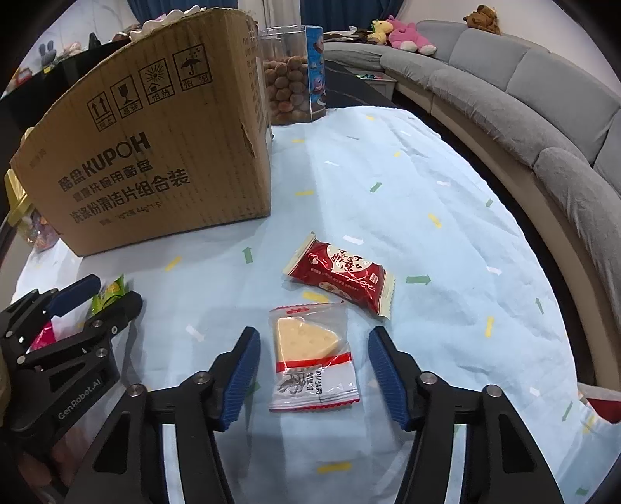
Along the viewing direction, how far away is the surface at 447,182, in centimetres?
about 19.1 centimetres

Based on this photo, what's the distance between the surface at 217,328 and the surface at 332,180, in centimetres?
about 15.0 centimetres

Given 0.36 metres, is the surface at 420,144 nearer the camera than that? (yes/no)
yes

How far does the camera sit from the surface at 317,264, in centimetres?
about 13.1 centimetres

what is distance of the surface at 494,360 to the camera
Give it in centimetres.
about 10.4 centimetres

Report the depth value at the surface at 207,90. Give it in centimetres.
about 8.8 centimetres

